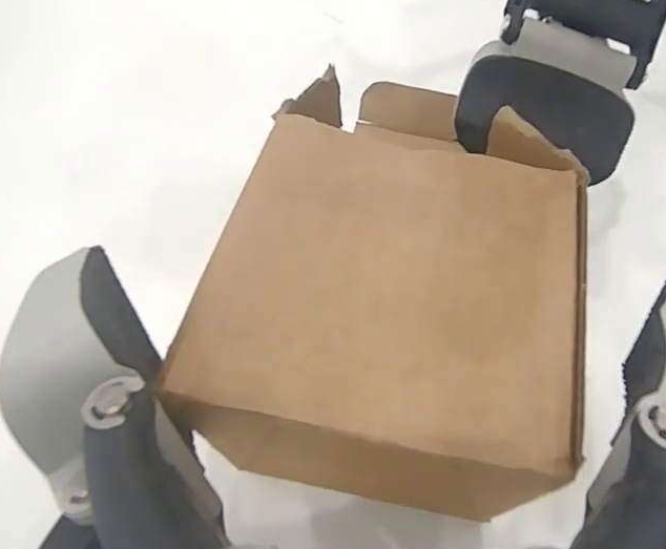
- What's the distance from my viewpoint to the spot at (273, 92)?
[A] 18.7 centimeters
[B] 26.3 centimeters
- [B]
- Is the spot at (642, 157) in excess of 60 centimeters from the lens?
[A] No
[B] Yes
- [A]
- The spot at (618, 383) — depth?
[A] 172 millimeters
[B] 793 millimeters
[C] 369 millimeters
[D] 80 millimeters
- [A]
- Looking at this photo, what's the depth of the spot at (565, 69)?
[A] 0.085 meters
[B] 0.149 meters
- [B]
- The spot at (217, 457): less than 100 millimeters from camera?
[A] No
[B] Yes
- [A]
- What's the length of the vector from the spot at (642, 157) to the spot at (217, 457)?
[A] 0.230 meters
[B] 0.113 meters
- [A]
